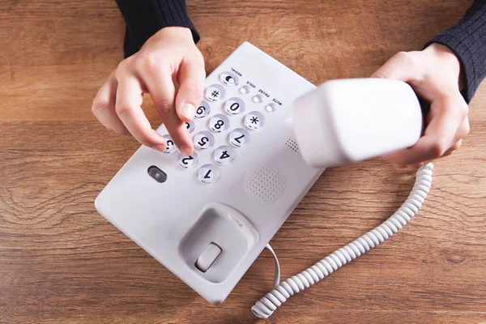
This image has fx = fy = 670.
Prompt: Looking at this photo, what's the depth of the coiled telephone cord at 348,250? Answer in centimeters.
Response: 65.8 cm

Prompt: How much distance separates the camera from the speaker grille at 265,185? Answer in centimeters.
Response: 64.7 cm

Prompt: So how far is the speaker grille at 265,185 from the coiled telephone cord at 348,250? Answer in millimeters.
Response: 105 mm

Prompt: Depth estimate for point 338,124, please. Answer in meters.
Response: 0.511 m

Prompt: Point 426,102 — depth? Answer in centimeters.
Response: 62.1 cm

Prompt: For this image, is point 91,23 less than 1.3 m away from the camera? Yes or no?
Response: Yes

